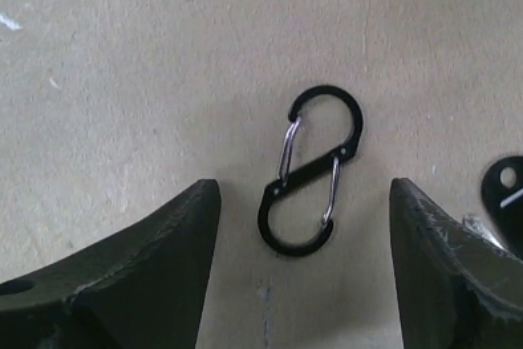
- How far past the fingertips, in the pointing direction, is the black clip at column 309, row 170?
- roughly 0.9 cm
